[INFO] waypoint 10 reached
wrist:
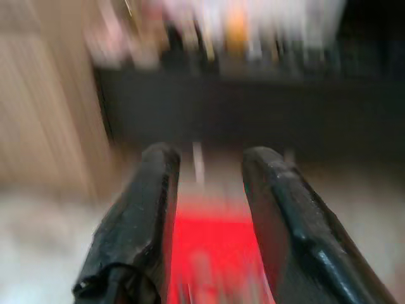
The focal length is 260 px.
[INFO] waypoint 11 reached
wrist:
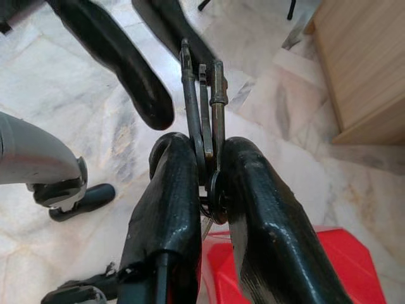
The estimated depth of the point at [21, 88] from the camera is 898 mm.
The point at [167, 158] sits 75 mm from the camera.
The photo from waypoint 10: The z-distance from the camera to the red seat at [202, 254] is 416 mm.
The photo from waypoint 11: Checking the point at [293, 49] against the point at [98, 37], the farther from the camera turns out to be the point at [293, 49].
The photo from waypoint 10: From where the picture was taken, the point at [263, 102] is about 841 mm away.
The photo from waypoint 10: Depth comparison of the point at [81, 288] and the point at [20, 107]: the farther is the point at [20, 107].
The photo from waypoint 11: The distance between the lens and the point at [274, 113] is 991 mm.
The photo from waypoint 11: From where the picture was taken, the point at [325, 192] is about 909 mm away.
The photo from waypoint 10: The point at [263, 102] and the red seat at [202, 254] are 572 mm apart.
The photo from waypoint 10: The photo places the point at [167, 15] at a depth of 941 mm.
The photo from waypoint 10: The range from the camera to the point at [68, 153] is 876 mm.
